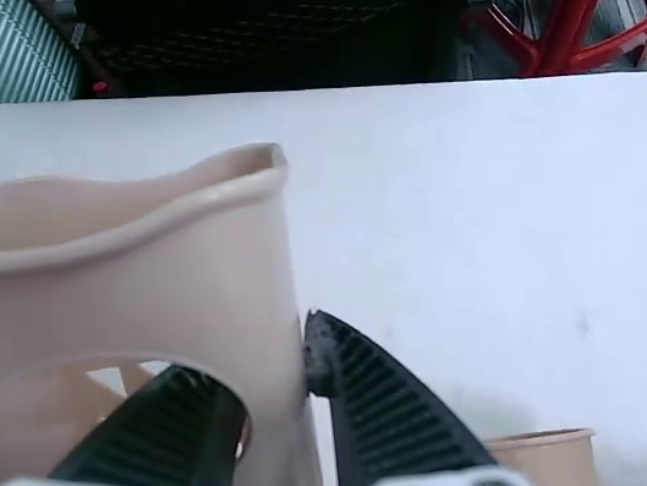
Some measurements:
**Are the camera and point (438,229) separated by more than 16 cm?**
Yes

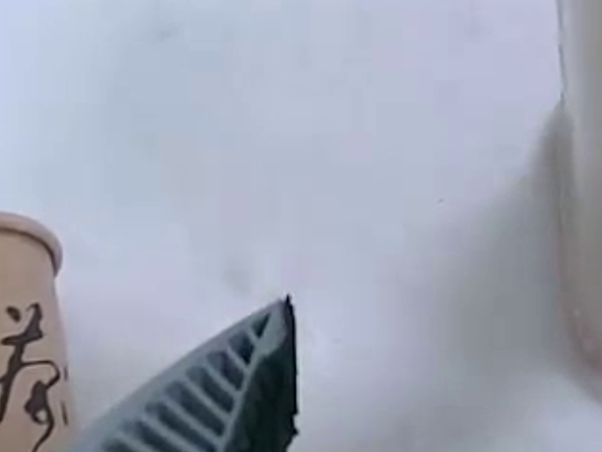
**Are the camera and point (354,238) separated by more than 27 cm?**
No

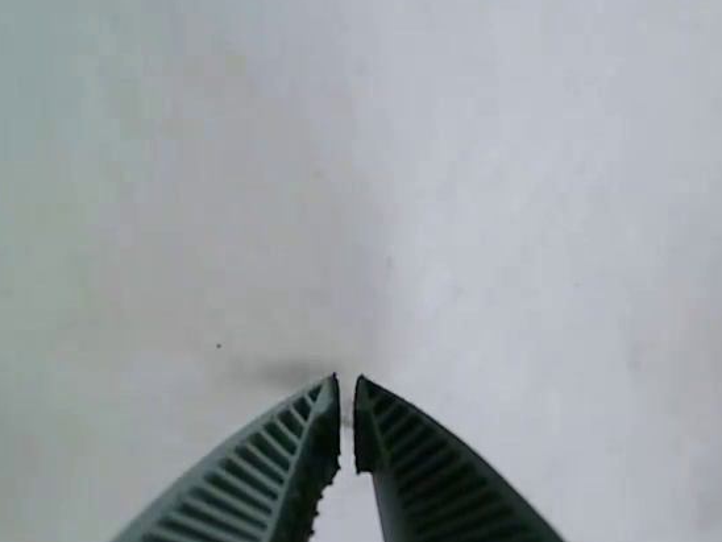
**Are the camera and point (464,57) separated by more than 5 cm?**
Yes

